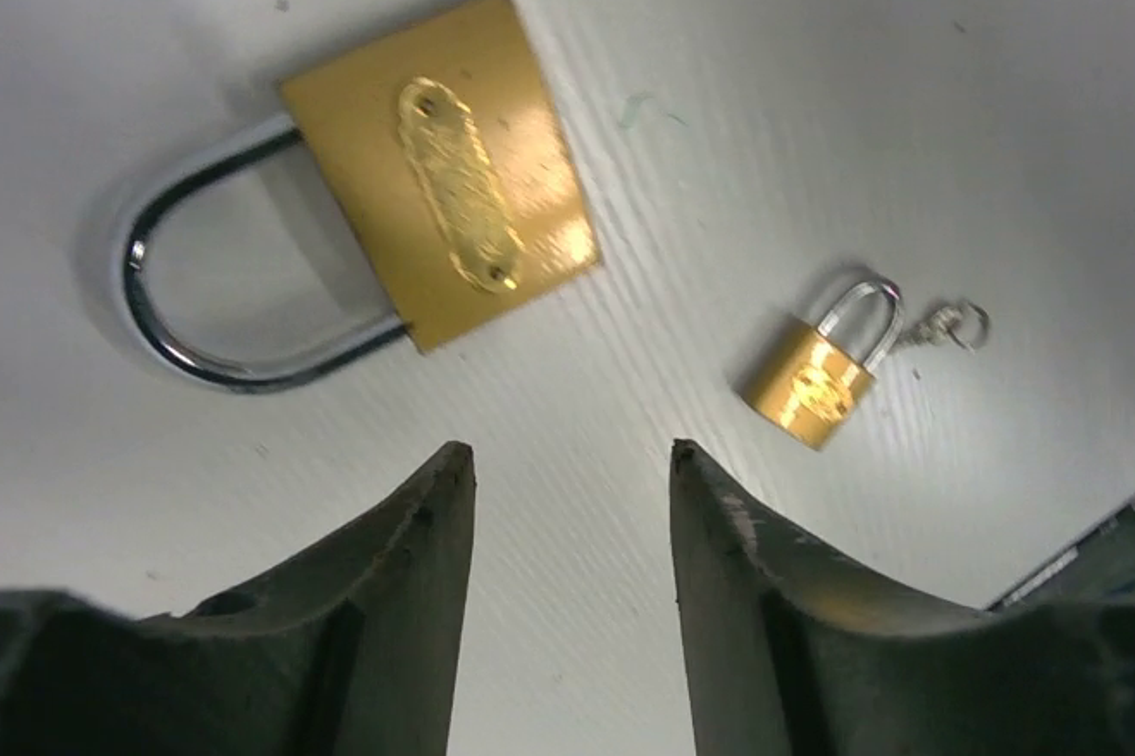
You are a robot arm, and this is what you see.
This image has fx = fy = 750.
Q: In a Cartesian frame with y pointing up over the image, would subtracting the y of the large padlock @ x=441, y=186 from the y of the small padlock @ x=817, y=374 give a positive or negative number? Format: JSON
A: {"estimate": "negative"}
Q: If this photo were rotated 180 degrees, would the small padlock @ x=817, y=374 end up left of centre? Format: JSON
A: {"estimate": "yes"}
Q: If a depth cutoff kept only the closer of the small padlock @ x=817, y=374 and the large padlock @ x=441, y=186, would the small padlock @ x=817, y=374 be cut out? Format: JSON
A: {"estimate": "yes"}
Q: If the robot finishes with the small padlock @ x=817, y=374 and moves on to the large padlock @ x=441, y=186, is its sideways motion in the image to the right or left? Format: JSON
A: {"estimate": "left"}
